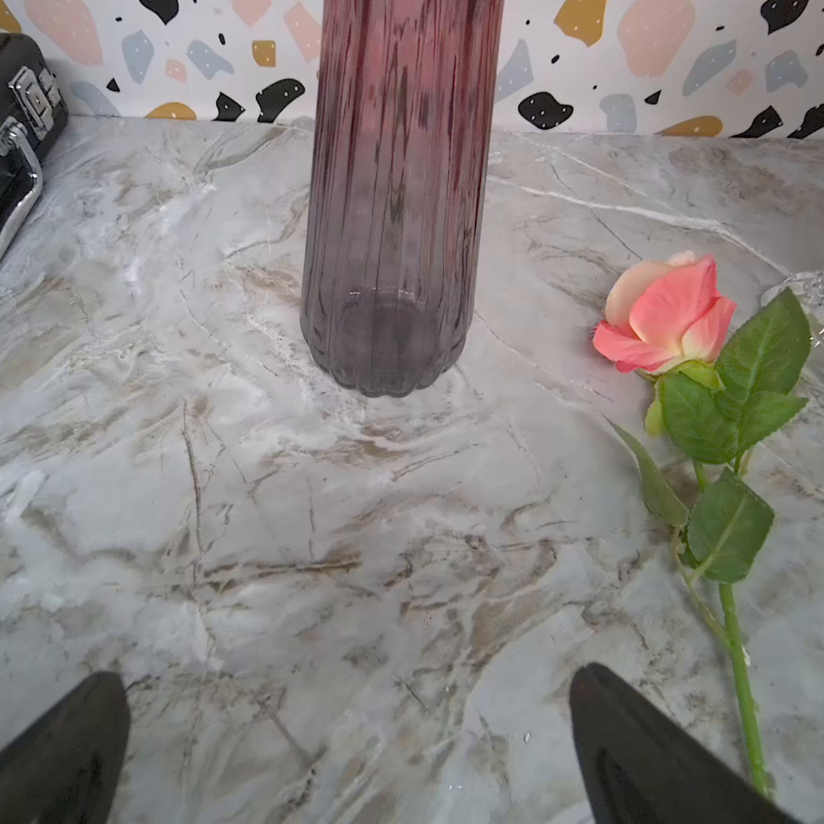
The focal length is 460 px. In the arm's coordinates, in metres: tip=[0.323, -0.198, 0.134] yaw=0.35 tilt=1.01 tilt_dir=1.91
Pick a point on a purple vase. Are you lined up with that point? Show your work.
Purple vase: pixel (406, 70)
Where the gripper would land, going straight down: (339, 710)
Error right in the image ≈ 0.020 m
Error up in the image ≈ 0.177 m
Image right, in the arm's axes = (cos(yaw), sin(yaw)) = (cos(0.35), sin(0.35)) = (0.939, 0.343)
Image up, in the arm's axes = (-sin(yaw), cos(yaw)) = (-0.343, 0.939)
Move = error right × image right + error up × image up = 0.020 × (0.939, 0.343) + 0.177 × (-0.343, 0.939) = (-0.042, 0.173) m
Target = tip + move = (0.323, -0.198) + (-0.042, 0.173) = (0.281, -0.025) m
Length of the move = √((-0.042)² + 0.173²) = 0.178 m
Lined up (within 0.02 m)? 0.178 ≥ 0.02, so no
